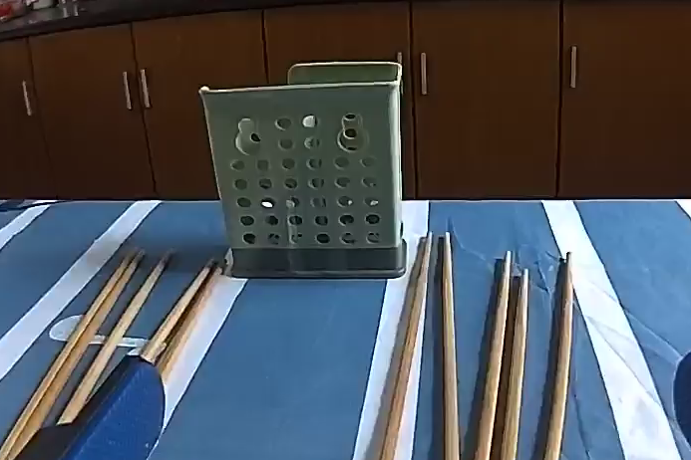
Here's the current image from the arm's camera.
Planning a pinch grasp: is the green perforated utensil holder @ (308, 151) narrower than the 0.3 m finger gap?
yes
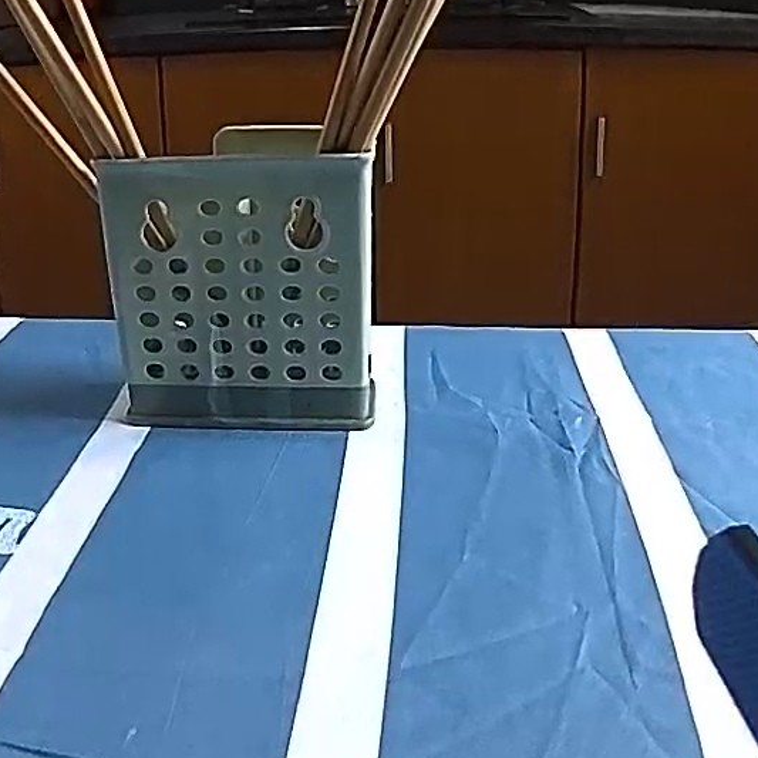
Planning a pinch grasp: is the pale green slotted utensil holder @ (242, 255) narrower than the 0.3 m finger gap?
yes
